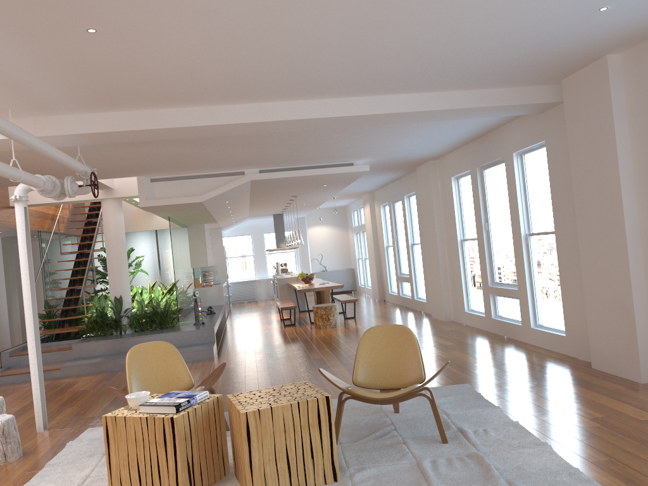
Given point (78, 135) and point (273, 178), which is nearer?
point (78, 135)

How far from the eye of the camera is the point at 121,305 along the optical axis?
29.4 feet

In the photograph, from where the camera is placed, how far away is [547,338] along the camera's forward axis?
6436 mm

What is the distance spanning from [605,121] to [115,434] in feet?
14.9

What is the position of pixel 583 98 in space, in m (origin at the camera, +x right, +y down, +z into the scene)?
(2.37, -1.32, 5.14)

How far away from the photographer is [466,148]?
8152mm

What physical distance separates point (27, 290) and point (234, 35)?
3.15 metres

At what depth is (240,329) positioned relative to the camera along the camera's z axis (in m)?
11.1

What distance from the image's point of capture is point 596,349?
532 centimetres

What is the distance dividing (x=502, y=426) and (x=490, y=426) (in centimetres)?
8

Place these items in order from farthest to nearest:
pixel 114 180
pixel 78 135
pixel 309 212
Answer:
pixel 309 212, pixel 114 180, pixel 78 135

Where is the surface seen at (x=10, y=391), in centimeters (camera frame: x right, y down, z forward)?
(-399, 189, 714)

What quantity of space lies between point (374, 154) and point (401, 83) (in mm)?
3164

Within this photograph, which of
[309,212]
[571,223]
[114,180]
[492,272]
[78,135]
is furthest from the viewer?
[309,212]

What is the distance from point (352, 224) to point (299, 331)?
7784 mm

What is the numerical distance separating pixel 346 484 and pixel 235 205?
27.0 ft

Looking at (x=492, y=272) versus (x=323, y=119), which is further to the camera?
(x=492, y=272)

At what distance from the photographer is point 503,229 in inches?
292

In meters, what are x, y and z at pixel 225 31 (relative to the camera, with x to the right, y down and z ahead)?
(-0.61, -1.31, 3.49)

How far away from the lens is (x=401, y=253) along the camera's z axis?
12388 millimetres

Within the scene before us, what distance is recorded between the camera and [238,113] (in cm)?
515

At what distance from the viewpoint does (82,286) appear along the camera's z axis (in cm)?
934

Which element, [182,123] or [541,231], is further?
[541,231]
